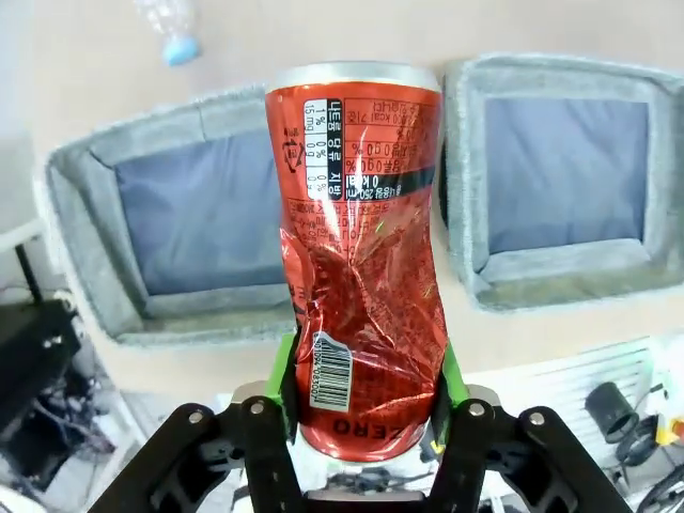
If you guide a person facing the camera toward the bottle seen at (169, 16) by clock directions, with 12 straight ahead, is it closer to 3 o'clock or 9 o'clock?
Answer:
3 o'clock
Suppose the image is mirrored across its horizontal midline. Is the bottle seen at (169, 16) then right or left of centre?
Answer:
Left
